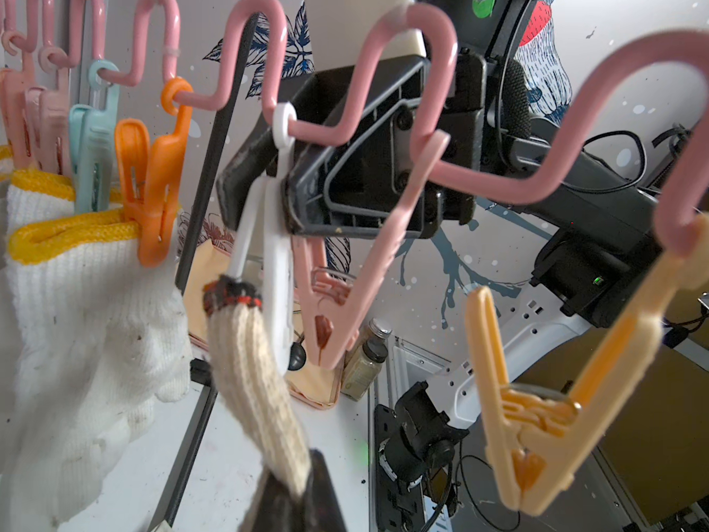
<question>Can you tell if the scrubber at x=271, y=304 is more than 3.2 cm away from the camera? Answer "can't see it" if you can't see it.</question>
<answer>can't see it</answer>
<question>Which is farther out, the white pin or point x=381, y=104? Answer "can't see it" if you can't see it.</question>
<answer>Point x=381, y=104</answer>
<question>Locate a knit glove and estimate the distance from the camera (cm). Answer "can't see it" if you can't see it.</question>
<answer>x=259, y=389, 7.7 cm</answer>
